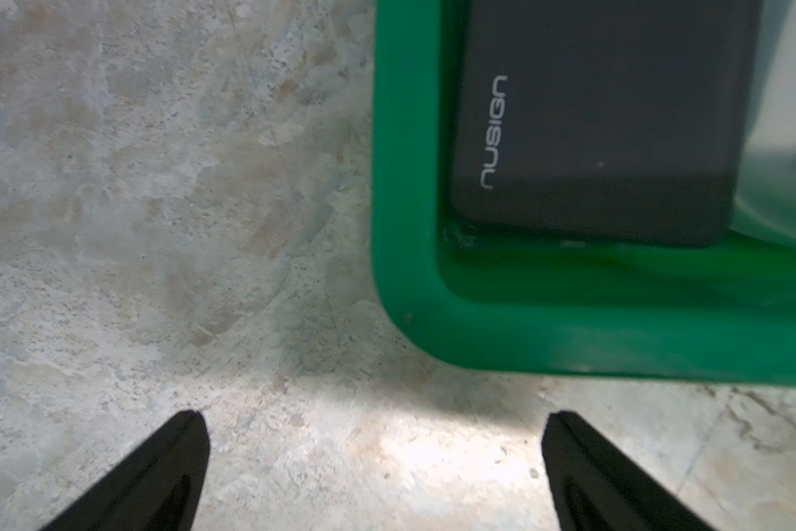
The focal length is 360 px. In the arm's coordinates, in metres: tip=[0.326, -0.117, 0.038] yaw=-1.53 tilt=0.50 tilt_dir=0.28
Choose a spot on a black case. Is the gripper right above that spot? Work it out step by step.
Black case: at (616, 3)
Going straight down, the gripper lands at: (387, 379)
Error right in the picture ≈ 0.063 m
Error up in the picture ≈ 0.105 m
Picture right, in the arm's axes = (cos(yaw), sin(yaw)) = (cos(-1.53), sin(-1.53)) = (0.041, -0.999)
Picture up, in the arm's axes = (-sin(yaw), cos(yaw)) = (0.999, 0.041)
Move = error right · picture right + error up · picture up = 0.063 · (0.041, -0.999) + 0.105 · (0.999, 0.041) = (0.107, -0.059) m
Goal = tip + move = (0.326, -0.117) + (0.107, -0.059) = (0.433, -0.176) m
Length of the move = √(0.107² + (-0.059)²) = 0.122 m
Lined up (within 0.02 m)? 0.122 ≥ 0.02, so no
